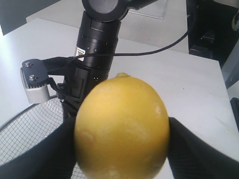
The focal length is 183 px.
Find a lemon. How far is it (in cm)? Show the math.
Location: (121, 126)
Endpoints: (74, 125), (169, 125)
Size in pixels = 169 - 74 = 95 px
Real size ≈ 5.2 cm
Distance from the camera = focal length × real size / size in pixels = 183 × 5.2 / 95 = 10.0 cm
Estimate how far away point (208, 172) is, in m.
0.063
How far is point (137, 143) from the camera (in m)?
0.091
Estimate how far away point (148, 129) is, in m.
0.094
